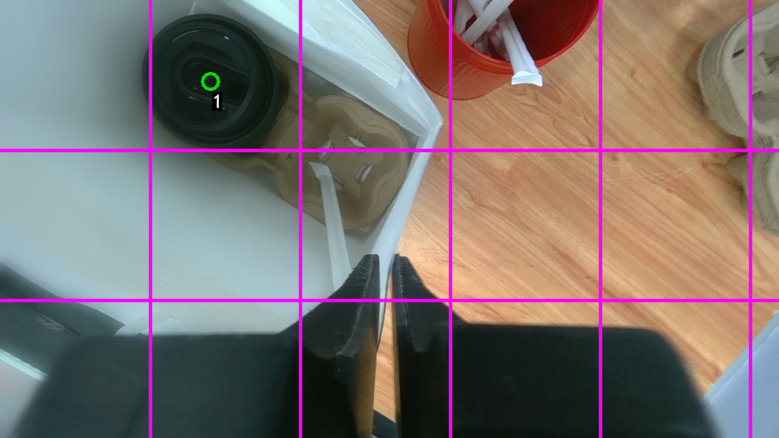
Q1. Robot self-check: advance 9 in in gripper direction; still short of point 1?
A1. No.

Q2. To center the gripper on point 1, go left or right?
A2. Left.

